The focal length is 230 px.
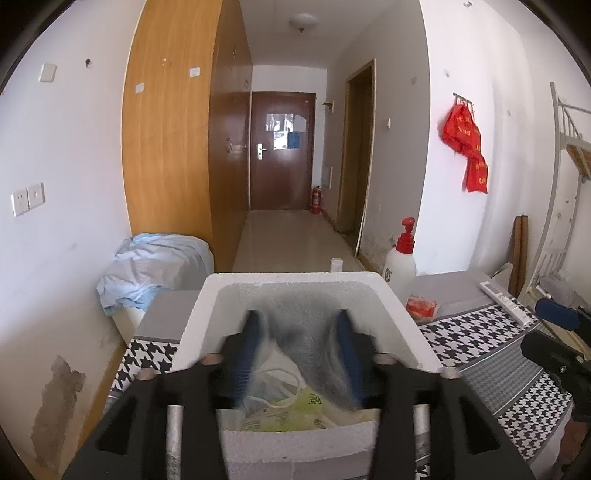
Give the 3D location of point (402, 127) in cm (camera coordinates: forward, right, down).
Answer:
(131.1, 75.1, -92.2)

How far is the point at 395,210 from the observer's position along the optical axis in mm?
1551

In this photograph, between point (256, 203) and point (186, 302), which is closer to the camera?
point (186, 302)

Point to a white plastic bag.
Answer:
(275, 369)

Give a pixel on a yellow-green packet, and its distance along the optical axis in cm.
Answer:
[292,412], 16.8 cm

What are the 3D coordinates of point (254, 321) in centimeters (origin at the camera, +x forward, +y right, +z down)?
(10.5, -2.1, 3.1)

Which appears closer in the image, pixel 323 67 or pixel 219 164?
pixel 219 164

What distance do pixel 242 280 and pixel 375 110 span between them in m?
2.078

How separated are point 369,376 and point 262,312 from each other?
0.522 feet

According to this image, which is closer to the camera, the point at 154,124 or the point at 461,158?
the point at 154,124

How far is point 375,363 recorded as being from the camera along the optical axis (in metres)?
0.073

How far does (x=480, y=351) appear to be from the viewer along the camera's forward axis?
0.293m

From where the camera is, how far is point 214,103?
3.429 feet

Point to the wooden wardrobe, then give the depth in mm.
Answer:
[174, 148], 1030 mm

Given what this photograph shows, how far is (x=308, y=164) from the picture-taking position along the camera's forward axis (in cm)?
353.5

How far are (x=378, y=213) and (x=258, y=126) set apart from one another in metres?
2.527

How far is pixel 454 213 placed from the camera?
130.1cm

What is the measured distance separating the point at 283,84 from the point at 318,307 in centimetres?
387.9

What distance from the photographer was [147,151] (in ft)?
3.288

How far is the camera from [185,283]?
100.2 cm
